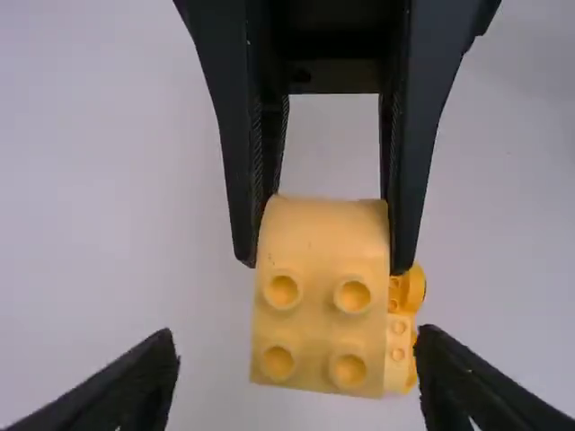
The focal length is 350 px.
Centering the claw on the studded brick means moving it 5 millimeters to the right and 15 millimeters up.
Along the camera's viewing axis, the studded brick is 80 millimeters out.
